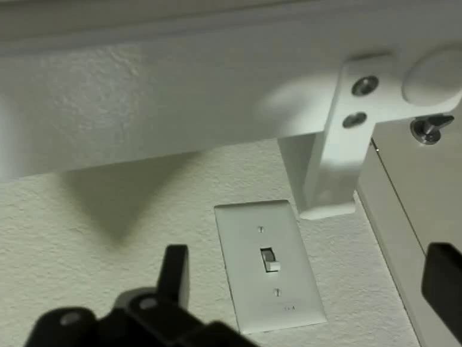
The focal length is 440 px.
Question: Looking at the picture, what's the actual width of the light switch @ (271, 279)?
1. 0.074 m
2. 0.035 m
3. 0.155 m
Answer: 1

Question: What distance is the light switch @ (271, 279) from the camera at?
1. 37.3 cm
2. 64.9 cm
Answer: 1

